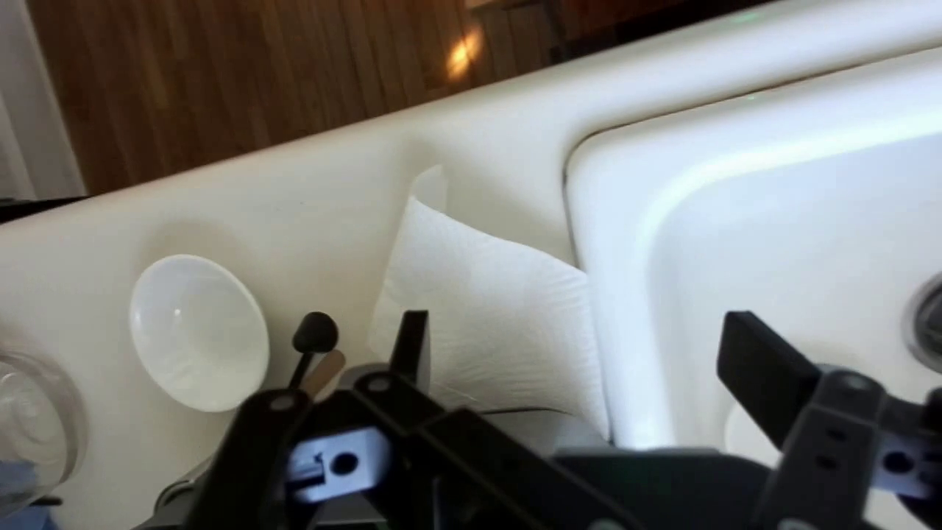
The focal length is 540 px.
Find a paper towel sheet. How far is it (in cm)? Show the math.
Pixel: (502, 295)
Edge pixels: (393, 249), (605, 406)
Span in the image = sqrt((605 - 393)**2 + (406 - 249)**2) = 264 px
Physical span ~ 18.5 cm
Distance from the camera = focal length * physical span / span in the image = 540 * 18.5 / 264 = 37.8 cm
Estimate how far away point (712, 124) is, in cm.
31.8
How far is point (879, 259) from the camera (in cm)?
32.4
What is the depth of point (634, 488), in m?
0.088
